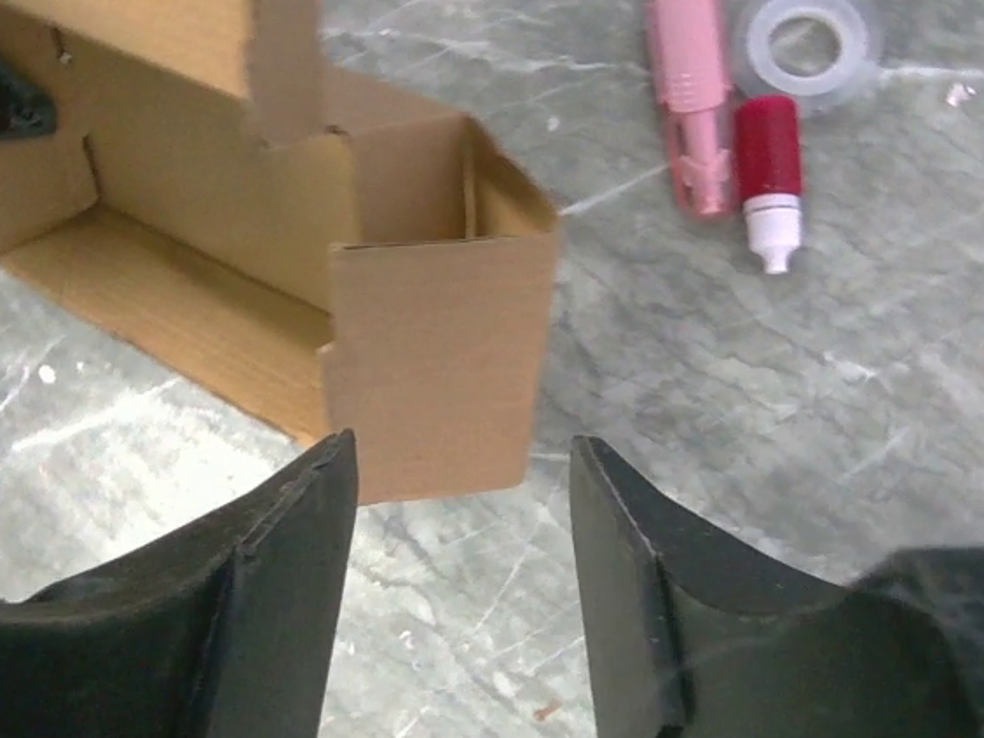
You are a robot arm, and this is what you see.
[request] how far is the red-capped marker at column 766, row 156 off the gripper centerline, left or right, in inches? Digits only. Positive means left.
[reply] -3.8
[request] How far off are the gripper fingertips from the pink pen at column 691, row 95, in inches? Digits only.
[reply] 6.9
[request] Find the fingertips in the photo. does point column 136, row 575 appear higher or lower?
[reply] lower
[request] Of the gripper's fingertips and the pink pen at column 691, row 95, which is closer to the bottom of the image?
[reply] the gripper's fingertips
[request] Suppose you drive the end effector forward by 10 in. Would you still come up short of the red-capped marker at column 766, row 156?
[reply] no
